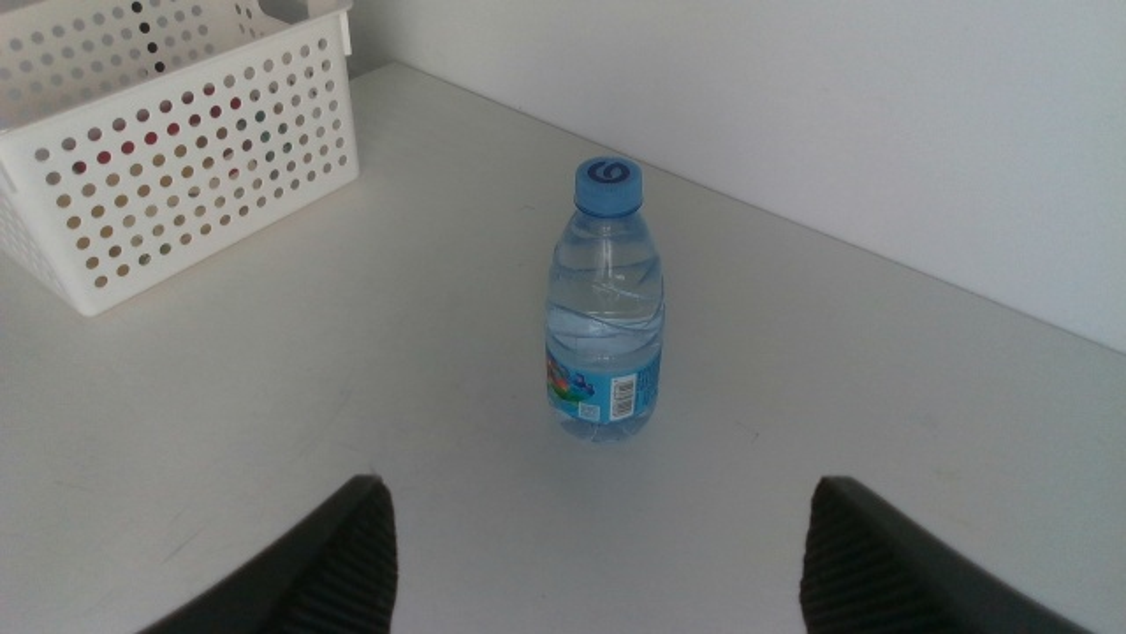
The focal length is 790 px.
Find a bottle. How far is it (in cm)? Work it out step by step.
Location: (607, 307)
Edge pixels: (548, 298), (664, 298)
Apparent size = 664 − 548 = 116 px
Actual size ≈ 5.9 cm
Depth = focal length × actual size / apparent size = 790 × 5.9 / 116 = 40.2 cm
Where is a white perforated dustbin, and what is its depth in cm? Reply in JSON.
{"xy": [178, 161], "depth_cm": 52.9}
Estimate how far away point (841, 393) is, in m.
0.501
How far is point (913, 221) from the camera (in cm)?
55.8
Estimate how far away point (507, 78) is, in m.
0.734
